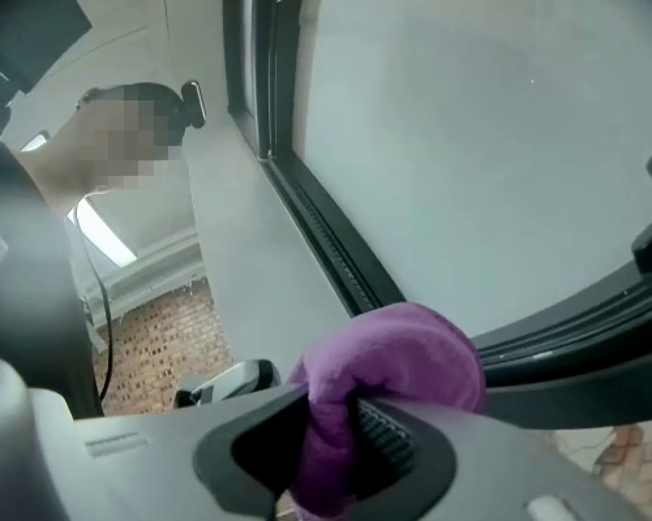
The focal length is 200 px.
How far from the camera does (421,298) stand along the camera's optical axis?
33.9 cm

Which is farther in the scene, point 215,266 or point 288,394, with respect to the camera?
point 215,266

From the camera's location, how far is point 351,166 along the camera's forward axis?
0.408 m

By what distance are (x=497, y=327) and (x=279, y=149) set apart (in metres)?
0.733

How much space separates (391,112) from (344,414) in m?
0.381

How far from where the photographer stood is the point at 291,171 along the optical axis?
0.601 metres

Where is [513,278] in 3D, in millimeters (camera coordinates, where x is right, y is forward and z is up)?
(233, 190, -14)

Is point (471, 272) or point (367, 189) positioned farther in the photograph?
point (367, 189)

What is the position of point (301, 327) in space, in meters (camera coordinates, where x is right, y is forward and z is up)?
(-0.057, 0.438, -0.156)

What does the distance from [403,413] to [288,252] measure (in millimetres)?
516

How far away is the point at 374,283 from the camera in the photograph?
0.405 m

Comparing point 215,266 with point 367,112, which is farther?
point 215,266

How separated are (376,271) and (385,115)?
0.971 feet

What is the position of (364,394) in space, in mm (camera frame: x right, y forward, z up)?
(18, 80, -64)

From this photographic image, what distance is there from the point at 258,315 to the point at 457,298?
424 mm

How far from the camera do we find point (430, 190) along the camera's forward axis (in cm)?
27.0

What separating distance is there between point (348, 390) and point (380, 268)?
0.359 metres

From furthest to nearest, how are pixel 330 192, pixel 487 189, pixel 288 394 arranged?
1. pixel 330 192
2. pixel 487 189
3. pixel 288 394

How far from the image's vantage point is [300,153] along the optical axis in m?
0.591

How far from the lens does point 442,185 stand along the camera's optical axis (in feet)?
0.822

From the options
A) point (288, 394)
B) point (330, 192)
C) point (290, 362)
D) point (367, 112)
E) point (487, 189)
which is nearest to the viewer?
point (288, 394)

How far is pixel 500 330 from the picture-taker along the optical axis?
8.51 inches

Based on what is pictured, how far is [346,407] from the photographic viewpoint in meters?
0.079
